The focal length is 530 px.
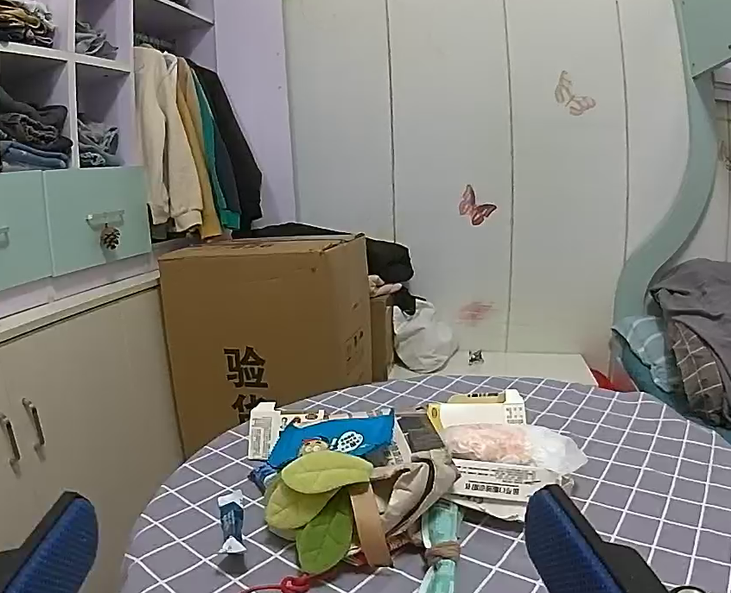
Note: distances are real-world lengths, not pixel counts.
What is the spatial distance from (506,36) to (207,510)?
1691 millimetres

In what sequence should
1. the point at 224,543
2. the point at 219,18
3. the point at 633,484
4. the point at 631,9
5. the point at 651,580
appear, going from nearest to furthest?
the point at 651,580 → the point at 224,543 → the point at 633,484 → the point at 631,9 → the point at 219,18

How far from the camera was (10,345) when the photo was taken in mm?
795

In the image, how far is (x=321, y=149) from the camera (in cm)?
179.1

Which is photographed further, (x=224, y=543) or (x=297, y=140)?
(x=297, y=140)

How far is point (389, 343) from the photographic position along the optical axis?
5.228 feet

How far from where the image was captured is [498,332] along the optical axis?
70.56 inches

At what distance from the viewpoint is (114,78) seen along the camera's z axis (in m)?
1.26

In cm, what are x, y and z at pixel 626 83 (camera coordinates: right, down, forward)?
(87.5, -71.8, 152.6)

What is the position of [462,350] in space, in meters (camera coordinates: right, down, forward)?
(0.336, 0.180, 1.816)

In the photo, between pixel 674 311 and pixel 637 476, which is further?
pixel 674 311

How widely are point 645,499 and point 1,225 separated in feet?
3.63

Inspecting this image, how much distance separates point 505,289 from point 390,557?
60.20 inches

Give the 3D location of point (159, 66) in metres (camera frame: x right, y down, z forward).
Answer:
(-0.558, -0.661, 1.321)

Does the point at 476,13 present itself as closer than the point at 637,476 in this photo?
No

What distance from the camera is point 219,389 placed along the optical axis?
1.25 m

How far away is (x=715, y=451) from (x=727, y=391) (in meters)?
0.74

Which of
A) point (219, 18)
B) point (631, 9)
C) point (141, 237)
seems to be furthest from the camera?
point (219, 18)

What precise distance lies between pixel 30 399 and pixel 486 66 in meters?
1.60

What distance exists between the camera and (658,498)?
14.86 inches

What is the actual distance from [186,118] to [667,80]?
1536 mm

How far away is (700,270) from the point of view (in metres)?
1.43

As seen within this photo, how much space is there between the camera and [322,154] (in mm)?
1792
